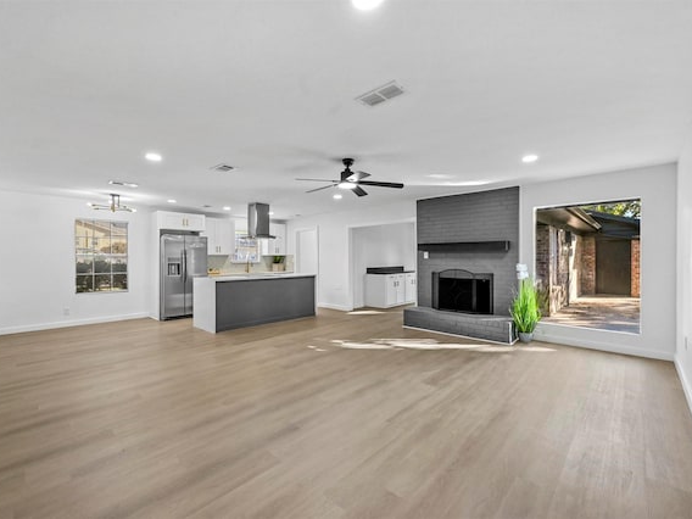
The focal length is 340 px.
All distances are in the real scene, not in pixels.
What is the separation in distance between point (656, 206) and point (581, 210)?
239 centimetres

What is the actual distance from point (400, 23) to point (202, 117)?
1.82 m

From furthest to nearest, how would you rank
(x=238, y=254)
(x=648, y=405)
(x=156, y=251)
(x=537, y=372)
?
(x=238, y=254)
(x=156, y=251)
(x=537, y=372)
(x=648, y=405)

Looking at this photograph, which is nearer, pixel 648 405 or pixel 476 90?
pixel 476 90

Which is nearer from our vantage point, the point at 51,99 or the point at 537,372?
the point at 51,99

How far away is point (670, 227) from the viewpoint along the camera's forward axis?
438 centimetres

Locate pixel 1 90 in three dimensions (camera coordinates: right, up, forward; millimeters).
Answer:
(-2394, 1171, 2259)

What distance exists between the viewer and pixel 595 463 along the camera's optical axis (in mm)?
2236

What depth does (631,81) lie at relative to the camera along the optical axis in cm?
234

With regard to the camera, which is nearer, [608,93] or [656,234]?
[608,93]

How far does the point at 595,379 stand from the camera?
3734 millimetres

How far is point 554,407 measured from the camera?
3.04 meters

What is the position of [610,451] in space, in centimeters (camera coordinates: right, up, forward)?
(179, -130, 238)

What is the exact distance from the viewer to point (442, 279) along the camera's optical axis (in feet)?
21.5

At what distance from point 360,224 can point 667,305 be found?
5448 millimetres

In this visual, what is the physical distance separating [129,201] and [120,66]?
566 cm

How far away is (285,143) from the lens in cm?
344

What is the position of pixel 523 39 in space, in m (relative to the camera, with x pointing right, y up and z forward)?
(0.94, 1.18, 1.86)

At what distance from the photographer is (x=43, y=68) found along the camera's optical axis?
2007mm

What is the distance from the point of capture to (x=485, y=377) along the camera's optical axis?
12.3ft

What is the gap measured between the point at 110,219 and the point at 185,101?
577 cm

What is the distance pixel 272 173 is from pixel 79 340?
4.08 m

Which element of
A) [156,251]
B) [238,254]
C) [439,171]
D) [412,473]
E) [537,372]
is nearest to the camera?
[412,473]
